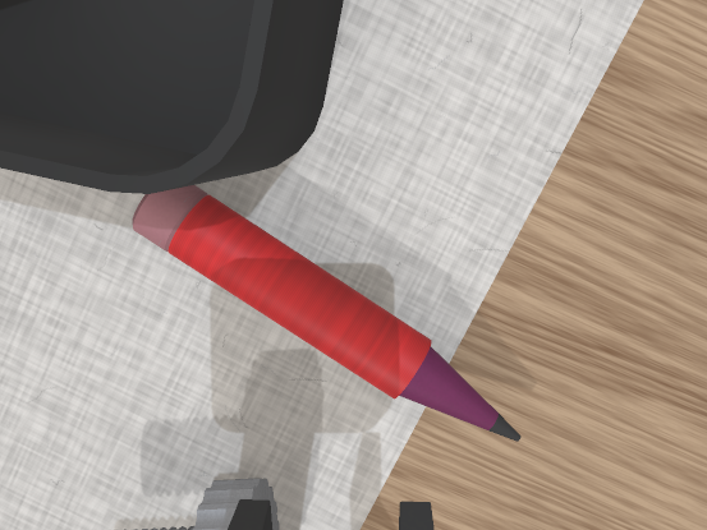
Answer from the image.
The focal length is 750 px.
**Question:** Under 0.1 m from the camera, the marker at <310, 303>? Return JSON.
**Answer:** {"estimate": false}

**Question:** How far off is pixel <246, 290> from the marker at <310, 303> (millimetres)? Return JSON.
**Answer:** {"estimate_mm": 16}

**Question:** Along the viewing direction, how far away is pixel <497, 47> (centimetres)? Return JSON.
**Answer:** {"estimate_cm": 18.6}

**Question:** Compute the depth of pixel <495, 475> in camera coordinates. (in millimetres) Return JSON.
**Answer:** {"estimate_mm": 207}

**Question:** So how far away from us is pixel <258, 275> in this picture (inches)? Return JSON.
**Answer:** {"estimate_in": 7.3}

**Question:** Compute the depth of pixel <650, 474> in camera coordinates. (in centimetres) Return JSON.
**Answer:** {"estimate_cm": 20.2}

